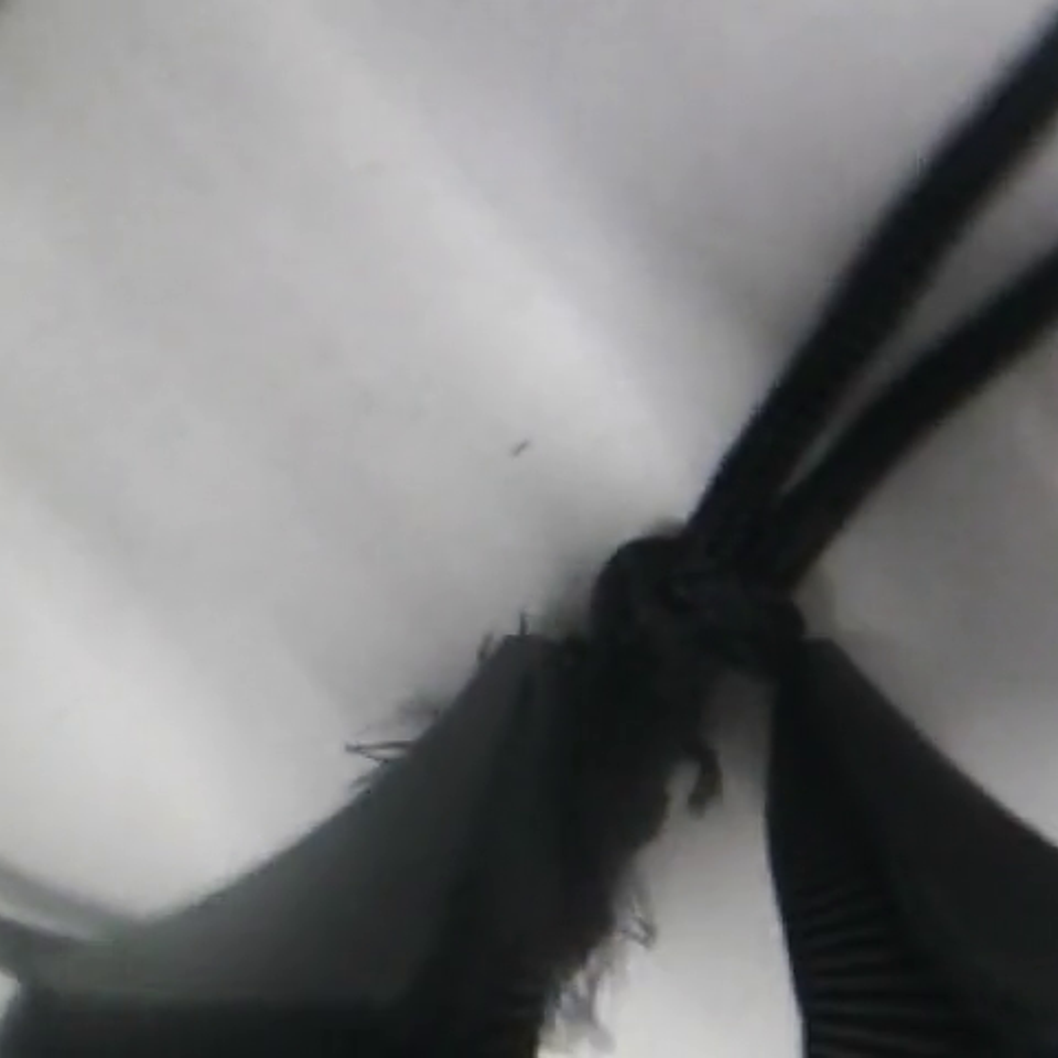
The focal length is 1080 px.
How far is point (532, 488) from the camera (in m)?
0.119
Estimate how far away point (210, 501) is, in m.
0.126
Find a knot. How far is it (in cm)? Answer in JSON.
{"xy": [660, 594], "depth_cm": 11.9}
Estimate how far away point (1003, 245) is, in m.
0.106
